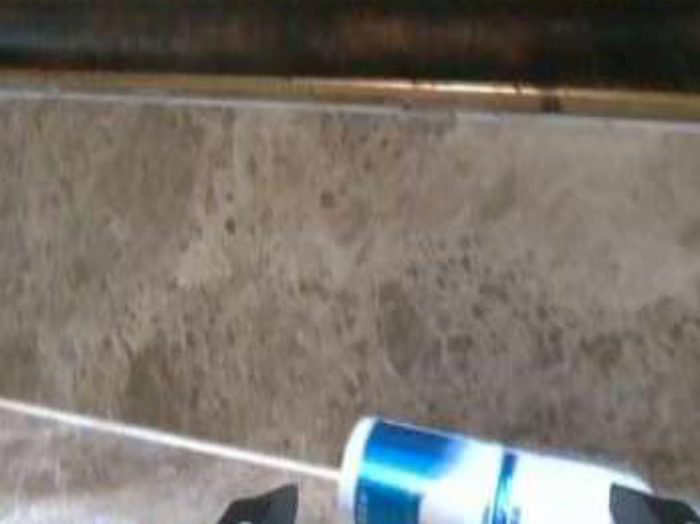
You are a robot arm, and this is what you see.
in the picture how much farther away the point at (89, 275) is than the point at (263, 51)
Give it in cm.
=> 5.8 cm.
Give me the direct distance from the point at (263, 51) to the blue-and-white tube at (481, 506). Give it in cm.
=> 15.5 cm.
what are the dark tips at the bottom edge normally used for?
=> gripping and picking things up
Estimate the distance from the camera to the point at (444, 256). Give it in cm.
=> 25.4 cm.
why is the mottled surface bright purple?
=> it isn't purple, it's brownish-grey
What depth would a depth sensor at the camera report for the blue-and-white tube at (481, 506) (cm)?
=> 22.1 cm.
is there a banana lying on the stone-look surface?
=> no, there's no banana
